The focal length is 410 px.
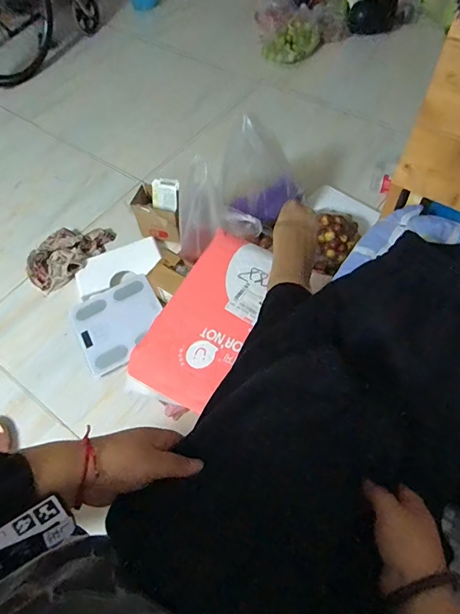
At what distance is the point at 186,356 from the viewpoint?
0.841m

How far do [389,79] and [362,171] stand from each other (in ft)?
1.749

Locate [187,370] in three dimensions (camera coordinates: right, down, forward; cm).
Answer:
(-8.6, 13.0, 83.3)

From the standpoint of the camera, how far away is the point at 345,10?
186.6 cm

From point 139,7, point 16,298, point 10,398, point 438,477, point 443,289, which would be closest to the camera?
point 438,477

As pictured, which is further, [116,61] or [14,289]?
[116,61]

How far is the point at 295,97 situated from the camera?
177.0cm

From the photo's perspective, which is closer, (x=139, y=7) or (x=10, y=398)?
(x=10, y=398)

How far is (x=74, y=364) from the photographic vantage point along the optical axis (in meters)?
1.136

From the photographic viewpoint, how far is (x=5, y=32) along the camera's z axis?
1864mm

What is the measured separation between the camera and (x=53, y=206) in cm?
148.8

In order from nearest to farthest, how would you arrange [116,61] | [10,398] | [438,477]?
1. [438,477]
2. [10,398]
3. [116,61]

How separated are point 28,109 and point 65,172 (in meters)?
0.574

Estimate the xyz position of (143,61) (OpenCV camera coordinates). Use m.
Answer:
(-0.410, -1.157, 1.927)

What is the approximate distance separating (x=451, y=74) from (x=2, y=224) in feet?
4.698

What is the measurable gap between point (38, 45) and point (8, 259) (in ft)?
4.225

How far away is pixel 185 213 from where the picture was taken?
110.9cm

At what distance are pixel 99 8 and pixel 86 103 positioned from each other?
63.2 cm

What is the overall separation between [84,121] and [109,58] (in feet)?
1.223

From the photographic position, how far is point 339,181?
4.643ft

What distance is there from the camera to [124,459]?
1.227 feet

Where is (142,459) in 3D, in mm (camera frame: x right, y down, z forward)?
(-82, 143, 382)

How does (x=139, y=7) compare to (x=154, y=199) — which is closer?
(x=154, y=199)
